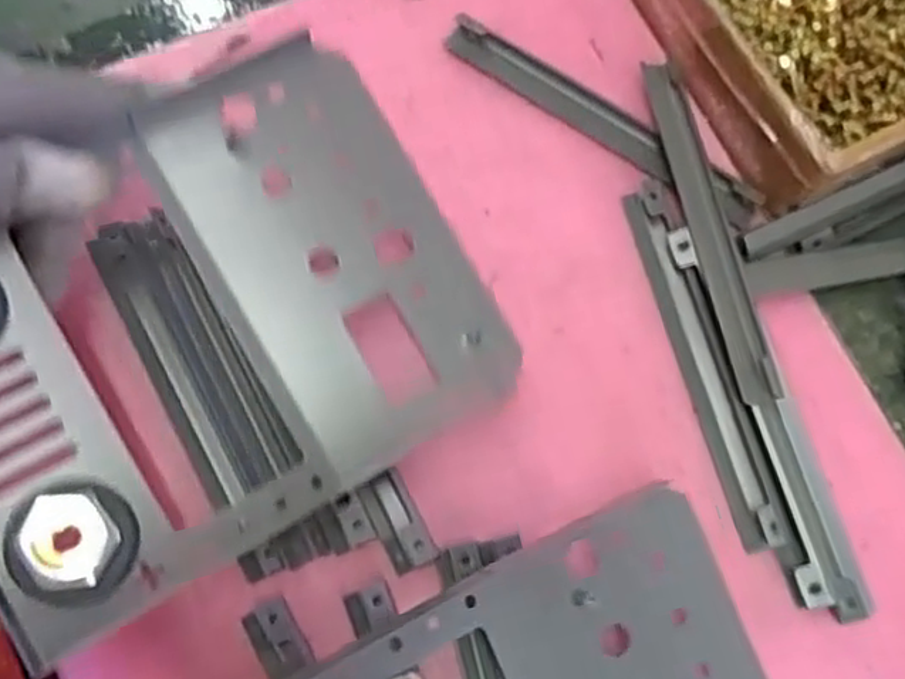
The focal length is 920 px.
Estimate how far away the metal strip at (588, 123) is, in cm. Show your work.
Endpoints: (454, 27), (751, 213)
Actual size: about 14.5 cm
Apparent size = sqrt((751 - 454)^2 + (213 - 27)^2) = 350 px
Depth = focal length * actual size / apparent size = 920 * 14.5 / 350 = 38.1 cm
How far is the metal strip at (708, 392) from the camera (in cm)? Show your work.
Endpoints: (644, 190), (774, 553)
Actual size: about 14.9 cm
Apparent size = sqrt((774 - 644)^2 + (553 - 190)^2) = 386 px
Depth = focal length * actual size / apparent size = 920 * 14.9 / 386 = 35.5 cm
